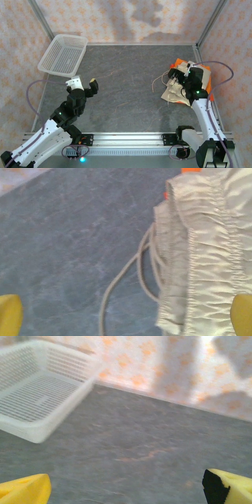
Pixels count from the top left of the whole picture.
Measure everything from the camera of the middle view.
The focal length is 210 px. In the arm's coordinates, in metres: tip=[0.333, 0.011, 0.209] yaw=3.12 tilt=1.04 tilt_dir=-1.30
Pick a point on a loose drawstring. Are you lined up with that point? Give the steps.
Loose drawstring: pixel (103, 324)
Spot straight below the gripper: (179, 322)
Offset right in the image ≈ -0.126 m
Offset up in the image ≈ 0.009 m
Image right, in the arm's axes = (cos(yaw), sin(yaw)) = (cos(3.12), sin(3.12)) = (-1.000, 0.022)
Image up, in the arm's axes = (-sin(yaw), cos(yaw)) = (-0.022, -1.000)
Move = offset right * image right + offset up * image up = -0.126 * (-1.000, 0.022) + 0.009 * (-0.022, -1.000) = (0.126, -0.012) m
Goal = tip + move = (0.333, 0.011) + (0.126, -0.012) = (0.459, -0.001) m
Distance to move = sqrt(0.126^2 + (-0.012)^2) = 0.127 m
Lined up (within 0.02 m)? 0.127 >= 0.02, so no
